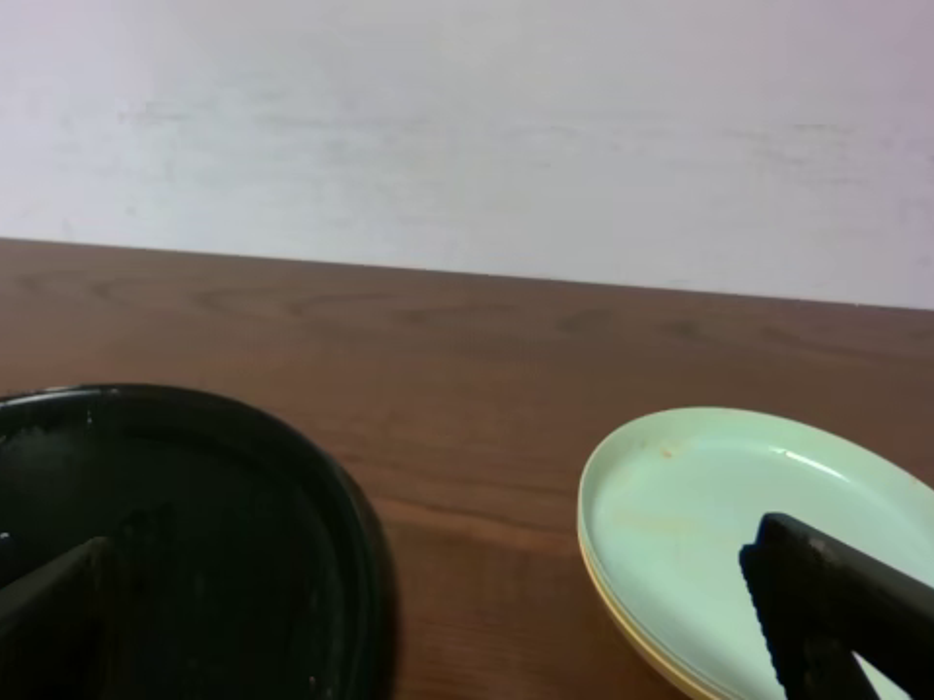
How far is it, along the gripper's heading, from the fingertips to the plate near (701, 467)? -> Looks like 21.6 centimeters.
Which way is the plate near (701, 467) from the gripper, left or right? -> Confirmed: right.
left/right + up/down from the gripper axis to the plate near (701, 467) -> Shift 15.3 centimeters right and 13.3 centimeters down.
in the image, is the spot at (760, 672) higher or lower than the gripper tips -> In the image, the spot at (760, 672) appears lower than the gripper tips.
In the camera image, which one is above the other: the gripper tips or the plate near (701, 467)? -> In the camera image, the plate near (701, 467) is above the gripper tips.
